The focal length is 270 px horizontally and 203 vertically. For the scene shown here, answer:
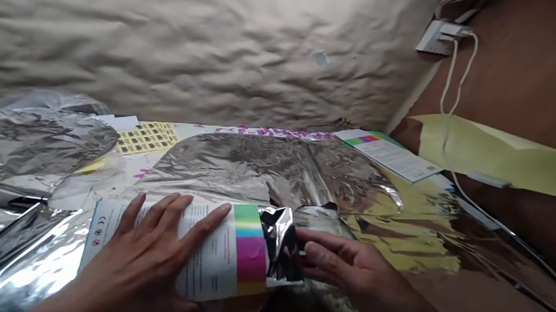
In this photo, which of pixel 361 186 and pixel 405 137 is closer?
pixel 361 186

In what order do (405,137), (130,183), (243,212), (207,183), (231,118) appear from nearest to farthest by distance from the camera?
(243,212), (130,183), (207,183), (231,118), (405,137)

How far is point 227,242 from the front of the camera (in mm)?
325

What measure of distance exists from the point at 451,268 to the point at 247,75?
22.42 inches

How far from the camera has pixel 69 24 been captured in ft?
1.322

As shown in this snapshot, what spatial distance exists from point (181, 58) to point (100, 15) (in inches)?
6.80

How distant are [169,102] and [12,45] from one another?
32.3cm

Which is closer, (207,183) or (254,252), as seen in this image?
(254,252)

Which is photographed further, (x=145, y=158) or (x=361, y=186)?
(x=361, y=186)

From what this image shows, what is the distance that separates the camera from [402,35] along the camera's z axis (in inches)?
24.02

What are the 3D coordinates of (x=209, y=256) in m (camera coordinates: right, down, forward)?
(-0.076, 0.139, 0.315)

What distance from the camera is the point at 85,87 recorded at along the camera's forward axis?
51.6cm

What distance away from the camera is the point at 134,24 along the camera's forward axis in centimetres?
43.1

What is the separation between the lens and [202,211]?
1.154 ft

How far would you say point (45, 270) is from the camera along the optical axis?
1.029ft

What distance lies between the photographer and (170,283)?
11.23 inches

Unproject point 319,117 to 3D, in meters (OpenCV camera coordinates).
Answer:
(0.112, -0.145, 0.767)

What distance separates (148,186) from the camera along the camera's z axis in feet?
1.489

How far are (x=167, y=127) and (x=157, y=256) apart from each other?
44.3cm

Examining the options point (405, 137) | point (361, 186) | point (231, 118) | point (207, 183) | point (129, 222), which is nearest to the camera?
point (129, 222)

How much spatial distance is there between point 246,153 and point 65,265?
39.8 centimetres

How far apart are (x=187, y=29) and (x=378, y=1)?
0.398 meters

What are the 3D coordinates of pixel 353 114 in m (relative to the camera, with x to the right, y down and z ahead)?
(0.207, -0.159, 0.781)
